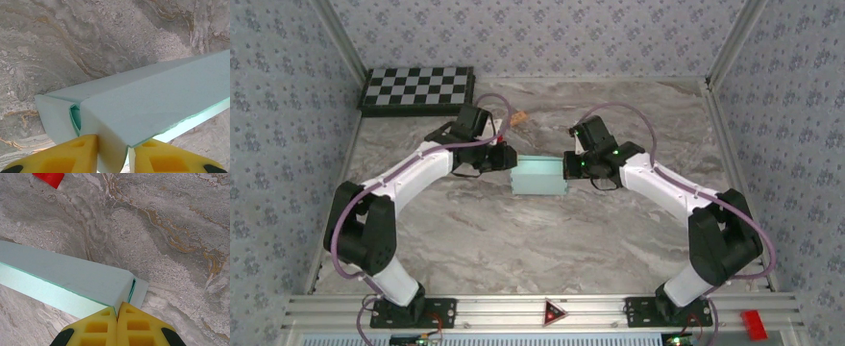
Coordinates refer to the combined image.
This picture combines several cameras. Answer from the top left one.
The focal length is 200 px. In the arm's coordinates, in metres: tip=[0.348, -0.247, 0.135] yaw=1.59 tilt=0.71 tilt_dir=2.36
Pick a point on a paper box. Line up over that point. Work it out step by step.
Paper box: pixel (175, 88)
Where the gripper would land: (112, 145)
Gap right in the image ≈ 0.035 m
Gap up in the image ≈ 0.024 m
Image right, in the arm's axes = (cos(yaw), sin(yaw)) = (cos(1.59), sin(1.59)) = (-0.019, 1.000)
Image up, in the arm's axes = (-sin(yaw), cos(yaw)) = (-1.000, -0.019)
Move = gap right × image right + gap up × image up = 0.035 × (-0.019, 1.000) + 0.024 × (-1.000, -0.019) = (-0.025, 0.035) m
New position = tip + move = (0.348, -0.247) + (-0.025, 0.035) = (0.323, -0.212) m
Length of the move = √((-0.025)² + 0.035²) = 0.043 m
Lined up already (within 0.02 m)? 0.043 ≥ 0.02, so no
